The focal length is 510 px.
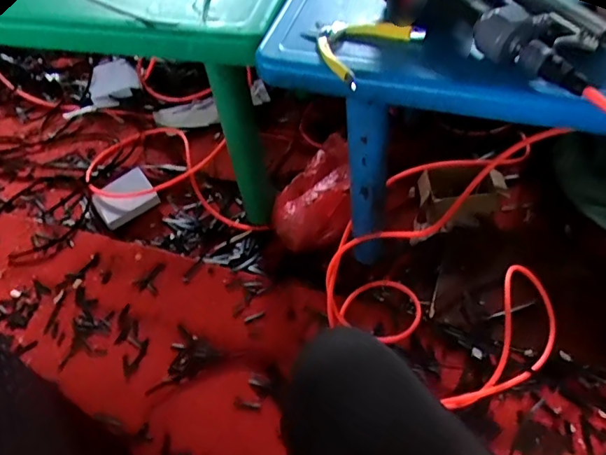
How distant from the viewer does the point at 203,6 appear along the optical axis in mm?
695

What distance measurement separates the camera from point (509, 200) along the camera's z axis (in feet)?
3.286

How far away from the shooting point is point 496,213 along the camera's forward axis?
1002 mm

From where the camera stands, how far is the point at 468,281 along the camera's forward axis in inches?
38.85

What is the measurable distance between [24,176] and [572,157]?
1189 millimetres

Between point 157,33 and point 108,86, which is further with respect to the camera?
point 108,86

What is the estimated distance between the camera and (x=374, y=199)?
84.5 centimetres

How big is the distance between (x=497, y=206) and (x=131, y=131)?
885 mm

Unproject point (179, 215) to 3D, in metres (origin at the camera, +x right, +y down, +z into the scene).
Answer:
(-0.267, -0.026, 1.105)

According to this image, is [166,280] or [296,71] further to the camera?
[166,280]

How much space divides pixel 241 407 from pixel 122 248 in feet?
1.388

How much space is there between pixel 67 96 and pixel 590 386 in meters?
1.383

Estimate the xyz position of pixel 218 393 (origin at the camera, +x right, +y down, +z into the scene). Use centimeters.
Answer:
(-14.2, 27.9, 86.0)

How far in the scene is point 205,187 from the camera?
1.120m

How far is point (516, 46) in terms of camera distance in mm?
535

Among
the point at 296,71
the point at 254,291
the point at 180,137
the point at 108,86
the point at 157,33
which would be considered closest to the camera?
the point at 296,71

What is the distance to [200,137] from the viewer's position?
126.4cm

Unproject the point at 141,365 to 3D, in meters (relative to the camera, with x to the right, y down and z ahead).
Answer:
(-0.288, 0.246, 0.915)

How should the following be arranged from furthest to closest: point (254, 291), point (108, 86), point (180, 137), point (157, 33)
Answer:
point (108, 86), point (180, 137), point (254, 291), point (157, 33)

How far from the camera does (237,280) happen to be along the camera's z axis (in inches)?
39.37

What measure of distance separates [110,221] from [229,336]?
1.268ft

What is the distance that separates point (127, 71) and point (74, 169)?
1.132 feet
